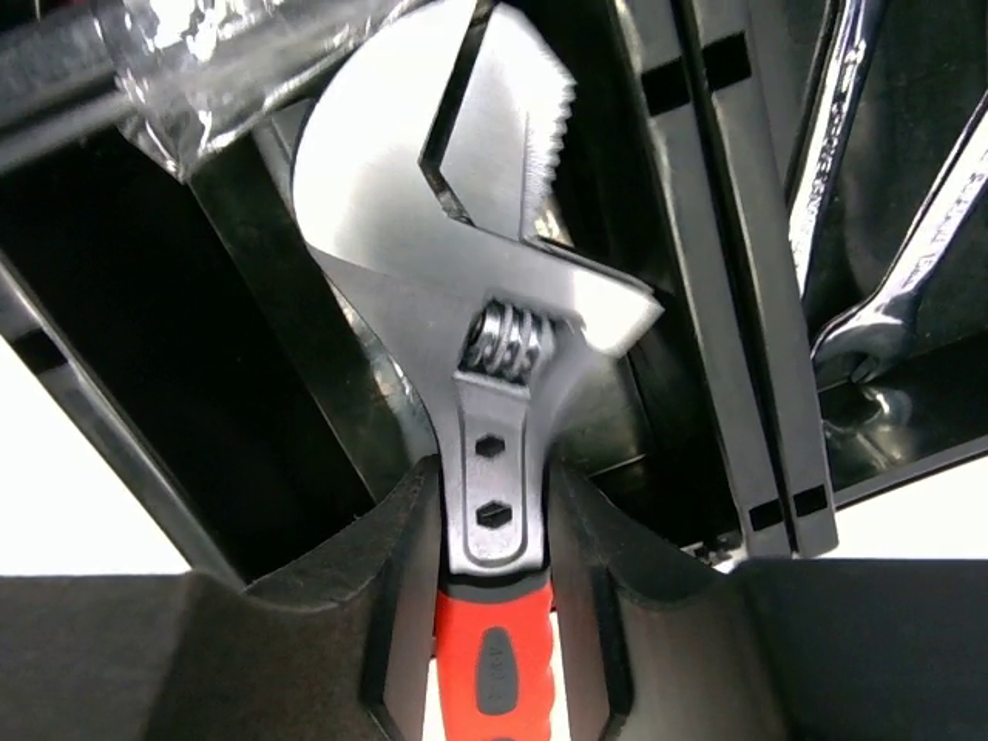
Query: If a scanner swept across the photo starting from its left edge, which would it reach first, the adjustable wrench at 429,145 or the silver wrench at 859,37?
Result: the adjustable wrench
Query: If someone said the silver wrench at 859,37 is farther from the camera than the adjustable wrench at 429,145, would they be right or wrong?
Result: right
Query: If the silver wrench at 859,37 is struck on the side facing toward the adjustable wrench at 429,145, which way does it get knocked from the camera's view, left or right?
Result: right
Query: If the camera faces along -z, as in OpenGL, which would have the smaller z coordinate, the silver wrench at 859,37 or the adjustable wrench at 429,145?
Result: the silver wrench
